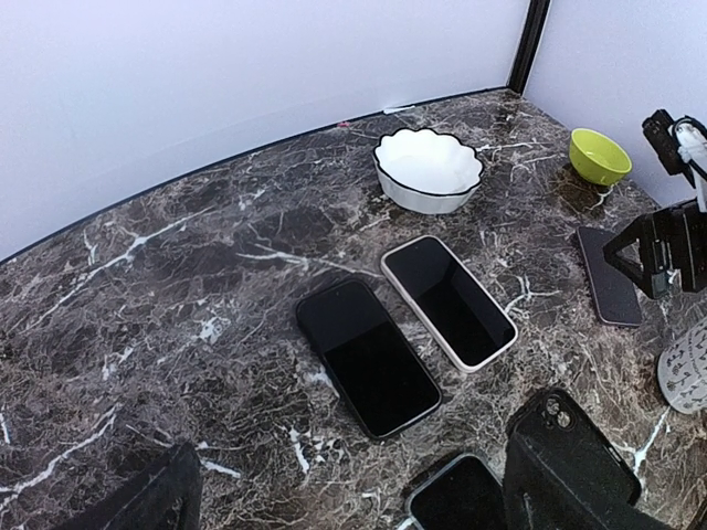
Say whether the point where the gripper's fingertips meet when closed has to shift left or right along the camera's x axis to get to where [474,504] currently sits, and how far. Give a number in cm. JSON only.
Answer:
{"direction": "right", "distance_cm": 9.9}

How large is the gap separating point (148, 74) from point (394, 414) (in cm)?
46.3

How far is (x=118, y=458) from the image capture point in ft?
0.86

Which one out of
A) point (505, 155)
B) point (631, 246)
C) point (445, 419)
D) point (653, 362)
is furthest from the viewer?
point (505, 155)

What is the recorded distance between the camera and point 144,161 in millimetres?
460

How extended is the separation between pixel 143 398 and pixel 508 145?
2.002 feet

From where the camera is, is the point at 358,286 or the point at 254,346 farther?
the point at 358,286

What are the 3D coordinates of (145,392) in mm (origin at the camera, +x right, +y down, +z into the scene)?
(-184, 116, 304)

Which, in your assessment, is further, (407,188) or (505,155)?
(505,155)

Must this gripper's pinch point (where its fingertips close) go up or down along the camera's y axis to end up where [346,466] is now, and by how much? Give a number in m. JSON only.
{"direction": "down", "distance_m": 0.107}

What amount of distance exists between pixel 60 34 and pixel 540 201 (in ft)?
2.11

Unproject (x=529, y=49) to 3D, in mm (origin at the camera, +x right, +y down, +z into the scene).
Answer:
(401, -471, 661)

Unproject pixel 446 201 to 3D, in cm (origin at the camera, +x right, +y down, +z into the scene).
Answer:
(11.6, -7.4, 41.8)

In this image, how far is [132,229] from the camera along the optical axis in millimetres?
425

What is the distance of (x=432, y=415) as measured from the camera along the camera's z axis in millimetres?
303

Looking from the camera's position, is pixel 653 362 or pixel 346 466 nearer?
pixel 346 466

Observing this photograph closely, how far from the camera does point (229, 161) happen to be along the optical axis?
1.654 ft

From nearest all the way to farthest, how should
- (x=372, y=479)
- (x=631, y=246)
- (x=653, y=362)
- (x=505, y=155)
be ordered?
(x=372, y=479), (x=653, y=362), (x=631, y=246), (x=505, y=155)

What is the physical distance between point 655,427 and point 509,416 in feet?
0.60

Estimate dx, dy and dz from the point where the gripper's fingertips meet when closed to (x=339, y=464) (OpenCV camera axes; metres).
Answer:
(-0.006, 0.105, 0.185)

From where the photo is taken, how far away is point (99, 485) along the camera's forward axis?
24.5 cm

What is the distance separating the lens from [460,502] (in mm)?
246

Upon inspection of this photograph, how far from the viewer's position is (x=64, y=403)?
0.940ft

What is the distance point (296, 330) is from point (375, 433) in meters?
0.12

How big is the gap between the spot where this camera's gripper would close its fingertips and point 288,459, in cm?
21.7

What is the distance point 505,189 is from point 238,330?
1.281 feet

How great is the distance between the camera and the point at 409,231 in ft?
1.42
